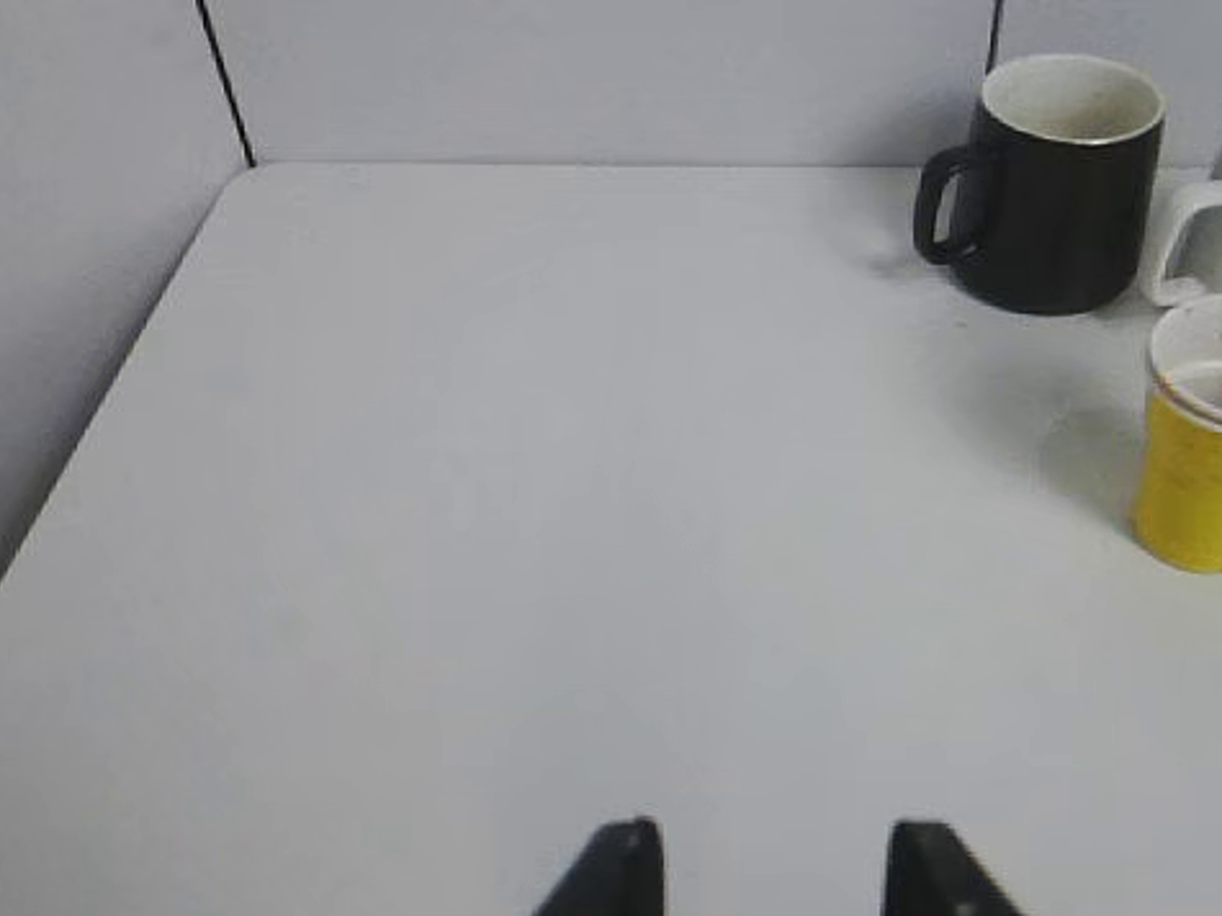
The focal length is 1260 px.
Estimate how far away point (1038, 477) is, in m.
0.518
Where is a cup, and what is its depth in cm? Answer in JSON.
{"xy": [1058, 165], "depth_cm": 54.1}
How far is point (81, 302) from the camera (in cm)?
58.4
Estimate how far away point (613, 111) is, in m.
0.665
